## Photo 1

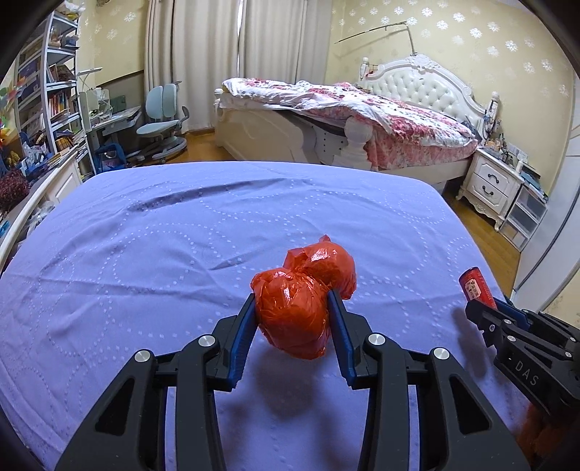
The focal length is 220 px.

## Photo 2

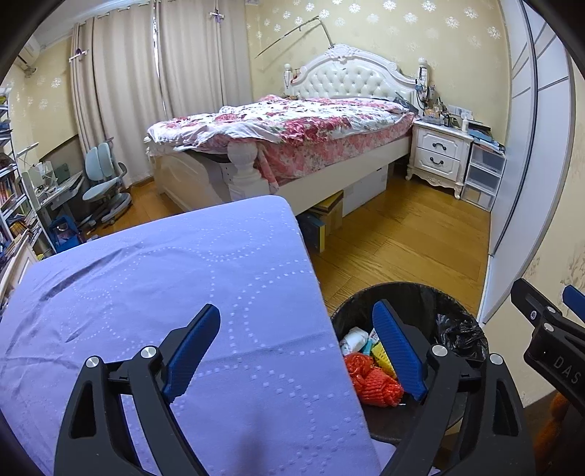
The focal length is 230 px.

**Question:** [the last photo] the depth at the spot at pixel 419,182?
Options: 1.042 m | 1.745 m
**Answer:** 1.745 m

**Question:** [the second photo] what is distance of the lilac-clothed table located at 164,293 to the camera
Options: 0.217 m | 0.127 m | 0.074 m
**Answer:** 0.217 m

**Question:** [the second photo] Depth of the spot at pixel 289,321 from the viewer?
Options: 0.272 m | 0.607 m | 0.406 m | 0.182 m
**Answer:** 0.182 m

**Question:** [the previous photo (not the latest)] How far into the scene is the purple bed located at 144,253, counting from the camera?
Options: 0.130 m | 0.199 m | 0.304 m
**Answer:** 0.199 m

